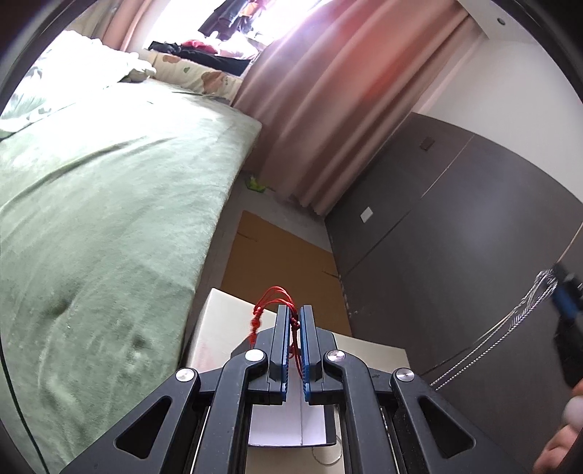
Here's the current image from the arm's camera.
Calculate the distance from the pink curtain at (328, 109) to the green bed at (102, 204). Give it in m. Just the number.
1.354
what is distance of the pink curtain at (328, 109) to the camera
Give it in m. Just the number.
1.194
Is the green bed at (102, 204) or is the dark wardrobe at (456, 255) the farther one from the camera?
dark wardrobe
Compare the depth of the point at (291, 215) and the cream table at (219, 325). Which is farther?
point at (291, 215)
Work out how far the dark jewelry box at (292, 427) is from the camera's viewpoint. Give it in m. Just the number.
0.209
